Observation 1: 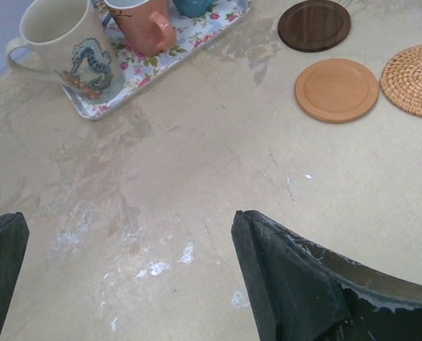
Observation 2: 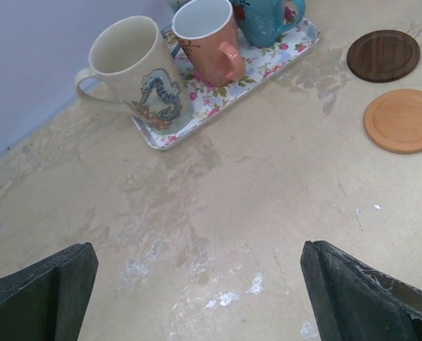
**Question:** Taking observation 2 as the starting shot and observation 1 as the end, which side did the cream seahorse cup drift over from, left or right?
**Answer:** right

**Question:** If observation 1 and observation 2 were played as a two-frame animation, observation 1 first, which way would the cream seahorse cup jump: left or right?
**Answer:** right

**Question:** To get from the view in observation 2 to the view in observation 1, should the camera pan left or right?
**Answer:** right

